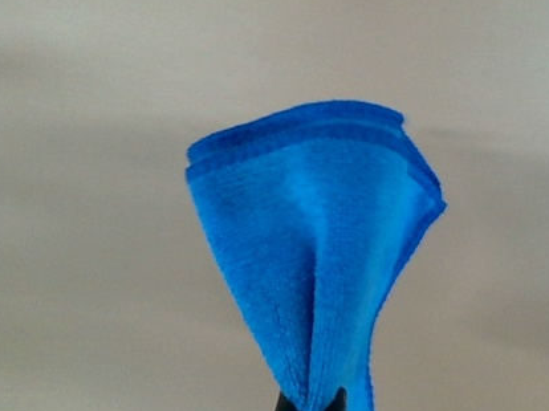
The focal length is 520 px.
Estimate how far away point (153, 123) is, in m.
0.413
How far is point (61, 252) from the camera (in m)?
0.463
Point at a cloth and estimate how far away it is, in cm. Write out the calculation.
Position in the image: (318, 199)
Opposite edges: (241, 312), (436, 216)
Apparent size = √((436 - 241)² + (312 - 216)²) = 217 px
True size ≈ 6.8 cm
Distance from the camera = focal length × true size / apparent size = 520 × 6.8 / 217 = 16.3 cm
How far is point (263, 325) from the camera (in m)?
0.157
